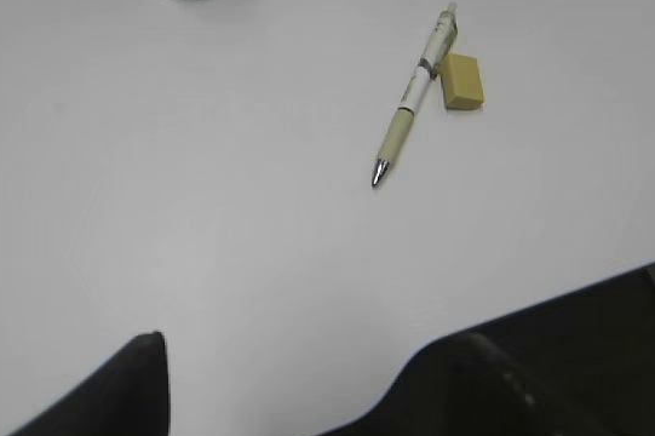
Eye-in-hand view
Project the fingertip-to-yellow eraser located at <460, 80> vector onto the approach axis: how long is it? 274 mm.
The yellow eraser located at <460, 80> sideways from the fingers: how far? 98 mm to the right.
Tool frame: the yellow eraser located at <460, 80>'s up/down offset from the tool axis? 23 mm up.
